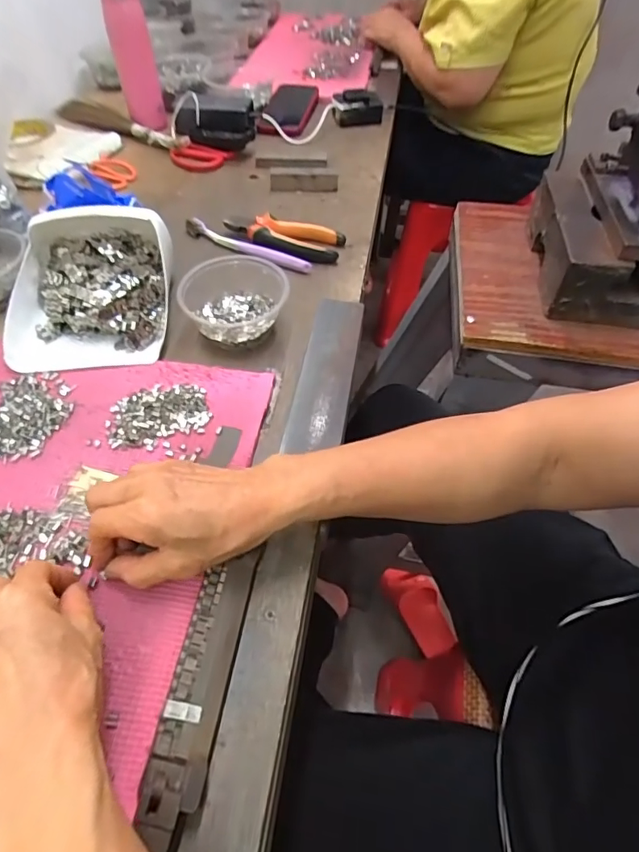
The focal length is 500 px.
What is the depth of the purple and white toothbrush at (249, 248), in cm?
60.9
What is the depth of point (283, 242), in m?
0.599
